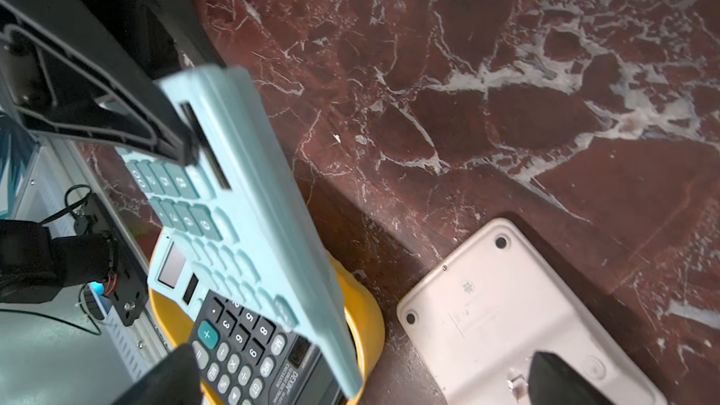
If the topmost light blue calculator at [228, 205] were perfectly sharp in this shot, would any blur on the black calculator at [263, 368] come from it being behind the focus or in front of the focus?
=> behind the focus
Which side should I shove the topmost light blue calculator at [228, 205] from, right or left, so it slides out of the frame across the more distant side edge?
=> left
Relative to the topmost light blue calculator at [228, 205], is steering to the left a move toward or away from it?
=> toward
